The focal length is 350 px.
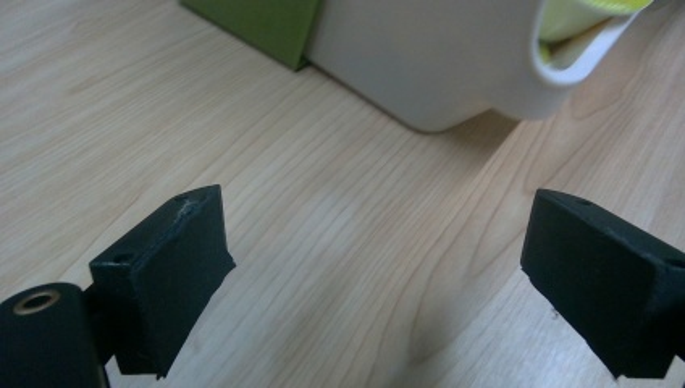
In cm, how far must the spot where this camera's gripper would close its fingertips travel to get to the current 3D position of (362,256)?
3.3

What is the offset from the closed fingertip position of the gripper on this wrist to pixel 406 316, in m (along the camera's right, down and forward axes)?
(0.014, 0.037, 0.015)

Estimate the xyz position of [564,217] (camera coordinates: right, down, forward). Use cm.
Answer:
(4.6, 0.5, 7.2)

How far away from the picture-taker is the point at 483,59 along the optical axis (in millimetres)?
120

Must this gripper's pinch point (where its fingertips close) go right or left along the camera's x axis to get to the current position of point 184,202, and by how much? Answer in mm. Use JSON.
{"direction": "left", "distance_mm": 47}

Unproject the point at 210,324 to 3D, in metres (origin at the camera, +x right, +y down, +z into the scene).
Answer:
(-0.048, 0.048, 0.128)

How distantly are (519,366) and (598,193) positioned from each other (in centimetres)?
8.8

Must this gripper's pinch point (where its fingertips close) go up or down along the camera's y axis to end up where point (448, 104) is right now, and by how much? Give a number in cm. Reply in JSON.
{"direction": "up", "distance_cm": 4.5}

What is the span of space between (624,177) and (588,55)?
0.074m

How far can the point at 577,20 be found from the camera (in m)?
0.124

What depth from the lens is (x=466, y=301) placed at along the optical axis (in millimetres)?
131

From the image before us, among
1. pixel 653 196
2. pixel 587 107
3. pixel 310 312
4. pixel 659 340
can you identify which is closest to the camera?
pixel 659 340

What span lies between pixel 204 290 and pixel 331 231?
2.80 inches

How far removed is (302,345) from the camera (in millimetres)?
124

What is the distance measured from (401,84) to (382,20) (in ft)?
0.096

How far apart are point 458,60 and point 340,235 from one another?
81mm

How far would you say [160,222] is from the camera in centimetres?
7.4

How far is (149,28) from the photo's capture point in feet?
0.749

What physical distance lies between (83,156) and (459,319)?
18.7 cm

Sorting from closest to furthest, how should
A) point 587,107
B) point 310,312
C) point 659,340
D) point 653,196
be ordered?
point 659,340, point 310,312, point 653,196, point 587,107

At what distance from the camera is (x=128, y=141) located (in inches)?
6.92

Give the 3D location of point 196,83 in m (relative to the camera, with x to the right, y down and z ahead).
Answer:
(-0.083, -0.063, 0.198)

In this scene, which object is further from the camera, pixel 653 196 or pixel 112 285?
pixel 653 196

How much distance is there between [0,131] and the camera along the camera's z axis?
7.12 inches

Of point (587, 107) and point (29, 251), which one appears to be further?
point (587, 107)

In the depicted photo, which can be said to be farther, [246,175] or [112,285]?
[246,175]

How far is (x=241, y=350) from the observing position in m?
0.123
